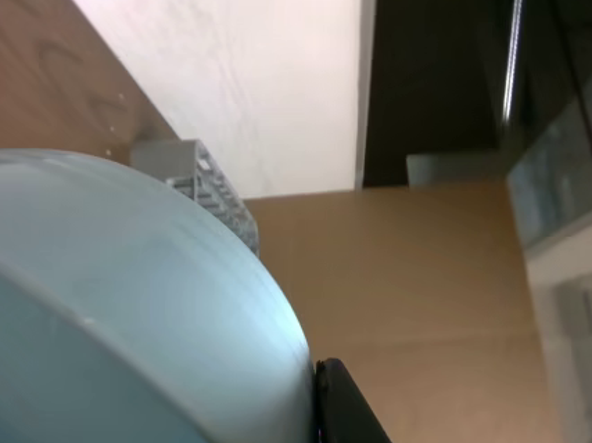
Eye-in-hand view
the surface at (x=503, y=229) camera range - 45.2 inches
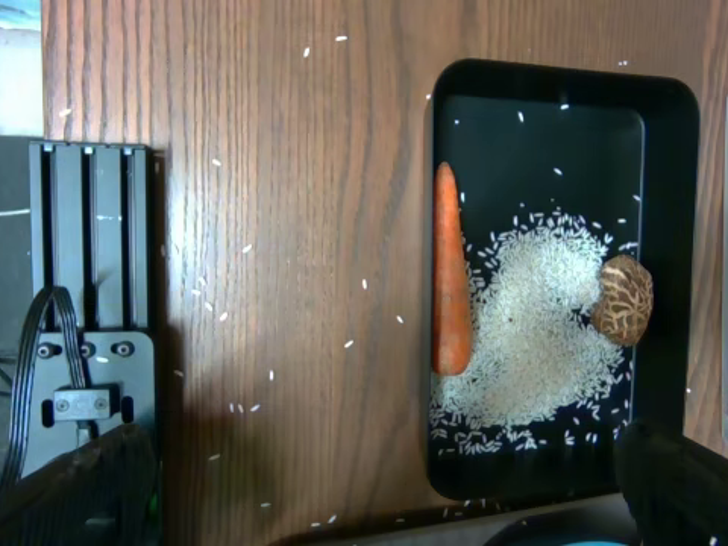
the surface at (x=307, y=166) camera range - 12.3 inches
